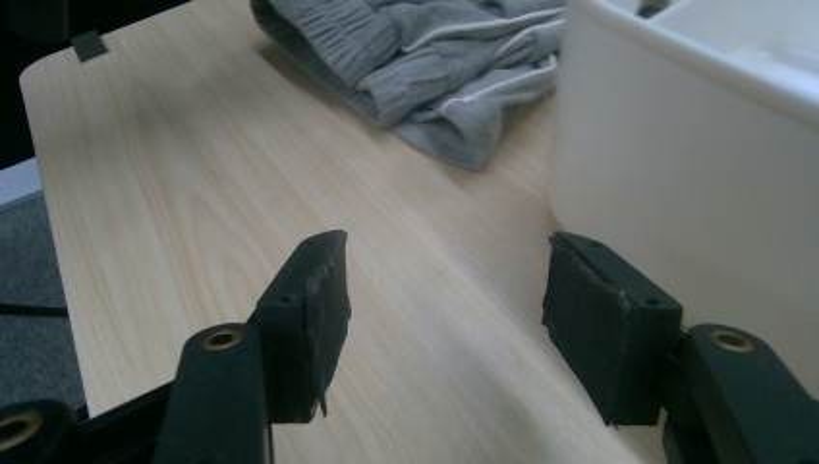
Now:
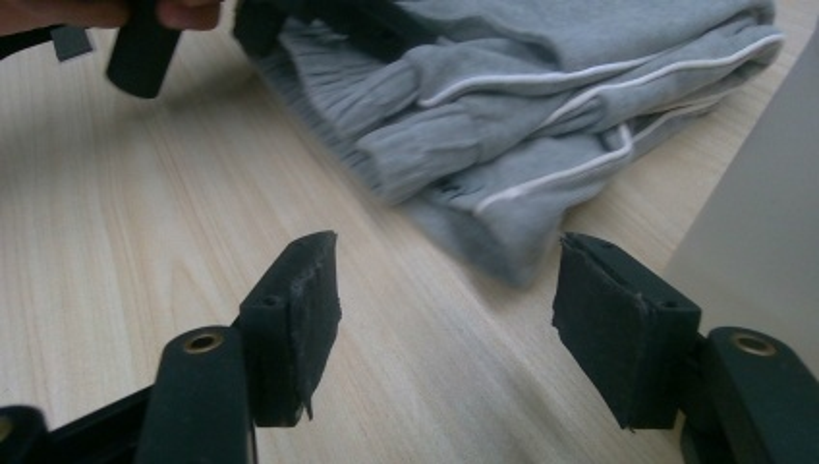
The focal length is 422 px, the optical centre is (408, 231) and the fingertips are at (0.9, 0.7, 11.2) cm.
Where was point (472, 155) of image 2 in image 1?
[443, 85]
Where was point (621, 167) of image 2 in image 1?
[548, 80]
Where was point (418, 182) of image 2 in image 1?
[404, 108]
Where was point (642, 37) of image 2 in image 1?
out of view
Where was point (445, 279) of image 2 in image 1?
[427, 177]
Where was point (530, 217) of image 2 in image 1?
[478, 110]
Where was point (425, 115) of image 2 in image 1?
[407, 57]
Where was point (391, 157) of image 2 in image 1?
[383, 89]
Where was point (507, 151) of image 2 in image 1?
[468, 81]
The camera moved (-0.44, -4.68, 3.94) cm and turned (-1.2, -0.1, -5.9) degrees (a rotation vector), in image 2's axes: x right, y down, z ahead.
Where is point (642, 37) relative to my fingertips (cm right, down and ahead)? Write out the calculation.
Same point in image 1: out of view, so can't triangulate
Estimated depth ~ 16.0 cm
Right of the camera ~ 9.0 cm
Down from the camera ~ -7.5 cm
Offset = (right, down, depth) - fingertips = (9.0, -7.5, 16.0) - (0.9, 0.7, 11.2) = (8.1, -8.2, 4.8) cm
Between the fingers? no
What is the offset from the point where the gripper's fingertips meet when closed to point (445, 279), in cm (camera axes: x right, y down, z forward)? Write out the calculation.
Same point in image 1: (427, 177)
Lens distortion: small
Without the rotation = (427, 177) rotated by (1.2, 0.1, 5.9) degrees = (434, 170)
Disparity in y = 170 - 279 = -109 px
Pixels from centre = 170 - 231 = -61 px
Depth = (focal length * move down - pixels from centre * move ahead) / disparity = (422 * (-4.68) - (-61) * 3.94) / (-109) = (-1974.96 - (-240.34)) / (-109) = -1734.62 / (-109) = 15.9 cm
Right of the camera = (x - centre x) * depth / focal length = (445 - 408) * 15.9 / 422 = 1.4 cm
Down from the camera = (y - centre y) * depth / focal length = (279 - 231) * 15.9 / 422 = 1.8 cm
Offset = (right, down, depth) - fingertips = (1.4, 1.8, 15.9) - (0.9, 0.7, 11.2) = (0.5, 1.1, 4.7) cm
Between the fingers? no
